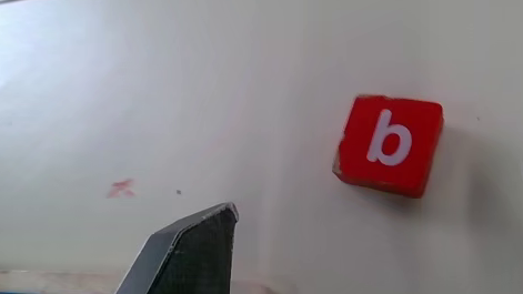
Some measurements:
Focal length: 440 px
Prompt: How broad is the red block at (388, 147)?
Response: 0.029 metres.

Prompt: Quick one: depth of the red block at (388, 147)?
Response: 0.134 metres.

